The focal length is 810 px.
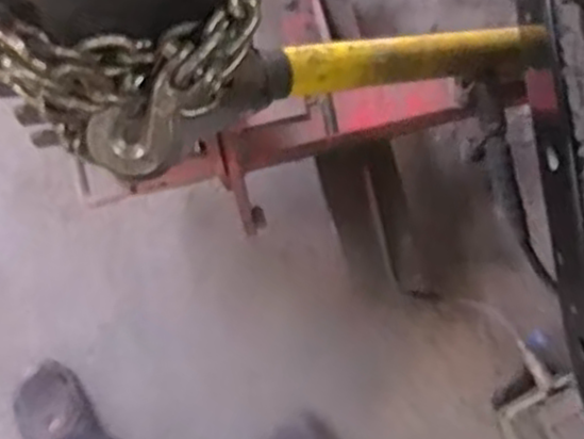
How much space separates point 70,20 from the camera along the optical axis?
50.1cm

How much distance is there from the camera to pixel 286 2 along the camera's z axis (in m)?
1.28

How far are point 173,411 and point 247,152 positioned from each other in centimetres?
44.0

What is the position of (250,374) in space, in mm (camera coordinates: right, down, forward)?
(-66, 244, 1340)

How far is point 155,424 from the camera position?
51.99 inches

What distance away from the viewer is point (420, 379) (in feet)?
4.39

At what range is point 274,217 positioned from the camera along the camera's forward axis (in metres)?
1.31

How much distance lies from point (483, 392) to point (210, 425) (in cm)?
43.7

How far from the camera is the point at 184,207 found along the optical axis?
1.35 meters

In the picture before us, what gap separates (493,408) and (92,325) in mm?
651

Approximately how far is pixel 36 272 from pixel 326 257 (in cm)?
46.8

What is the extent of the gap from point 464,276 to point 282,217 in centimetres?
31.5

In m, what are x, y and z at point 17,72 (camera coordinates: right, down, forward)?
(-0.170, -0.091, 0.500)

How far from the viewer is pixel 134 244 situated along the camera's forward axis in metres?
1.35

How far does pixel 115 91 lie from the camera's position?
0.54m

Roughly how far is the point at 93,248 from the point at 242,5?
0.89m

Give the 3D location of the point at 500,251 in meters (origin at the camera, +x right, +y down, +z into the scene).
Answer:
(0.338, 0.050, 1.321)

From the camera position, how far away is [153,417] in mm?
1321
